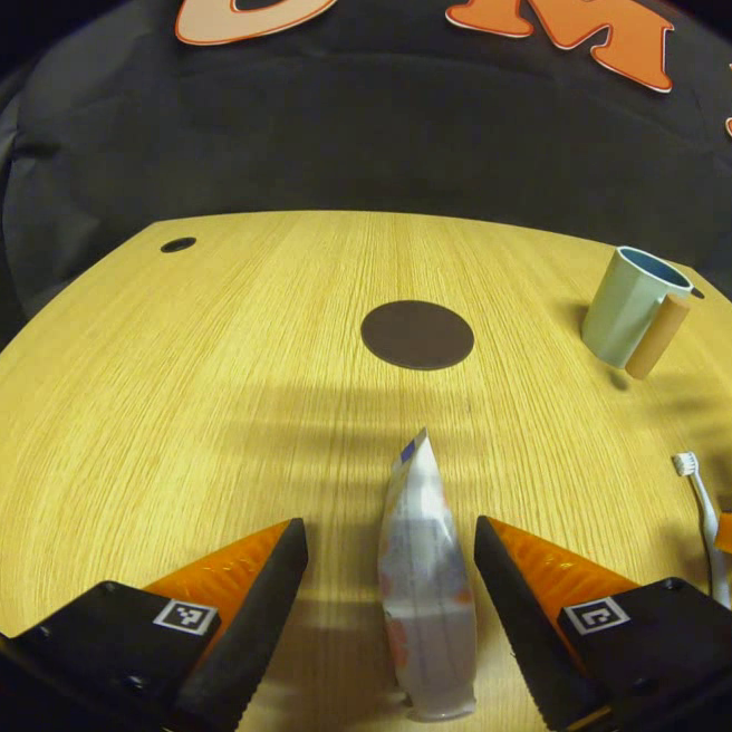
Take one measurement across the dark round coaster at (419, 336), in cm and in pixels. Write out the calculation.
True size ≈ 9.3 cm
Edges: (361, 324), (472, 346)
Size in pixels = √((472 - 361)² + (346 - 324)²) = 113 px
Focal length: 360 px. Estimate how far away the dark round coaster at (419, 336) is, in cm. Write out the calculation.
Depth = focal length · true size / size in pixels = 360 · 9.3 / 113 = 29.6 cm
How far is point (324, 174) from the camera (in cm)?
44.3
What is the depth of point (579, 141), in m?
0.38
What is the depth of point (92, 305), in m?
0.30
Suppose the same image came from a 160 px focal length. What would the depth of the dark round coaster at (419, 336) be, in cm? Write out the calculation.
Depth = focal length · true size / size in pixels = 160 · 9.3 / 113 = 13.2 cm
